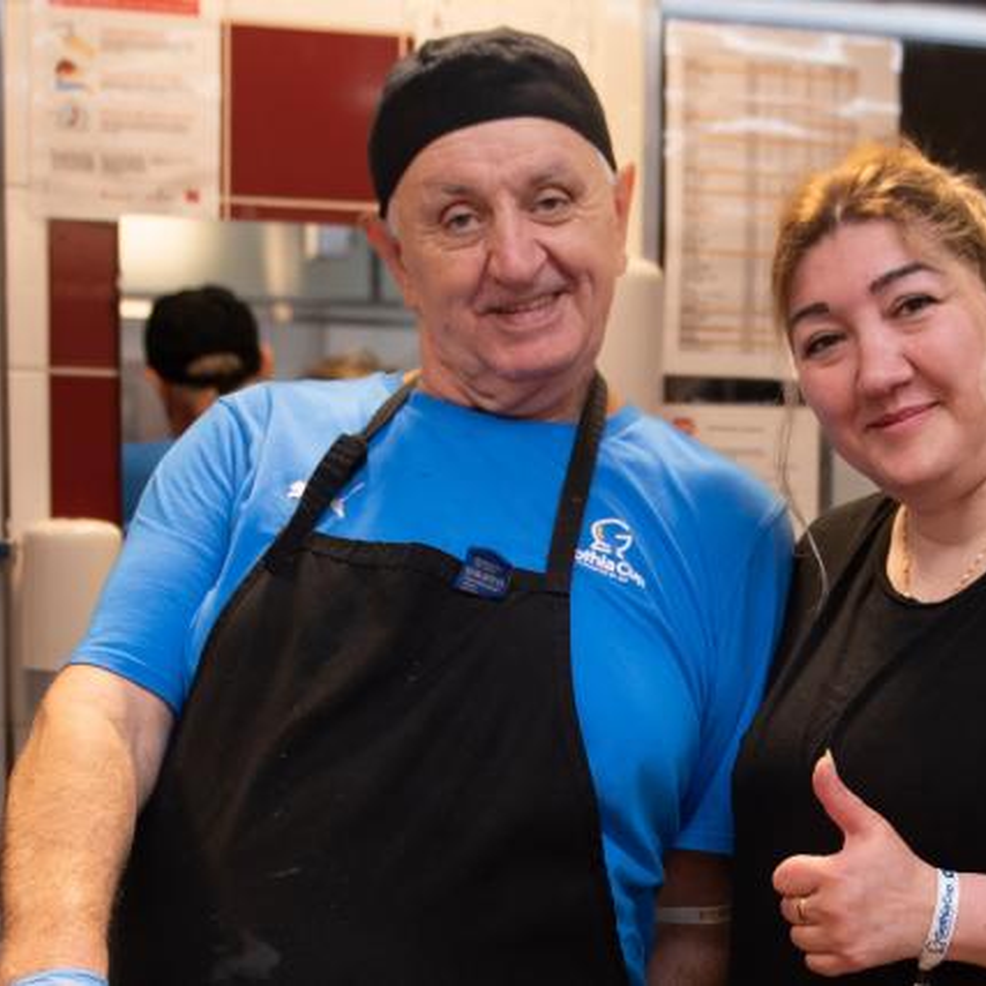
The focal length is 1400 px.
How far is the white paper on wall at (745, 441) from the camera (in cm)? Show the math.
Opposite edges: (666, 405), (813, 519)
Real size ~ 31.3 cm
Size in the image = sqrt((813 - 666)**2 + (519 - 405)**2) = 186 px
Depth = focal length * real size / size in the image = 1400 * 31.3 / 186 = 235.6 cm
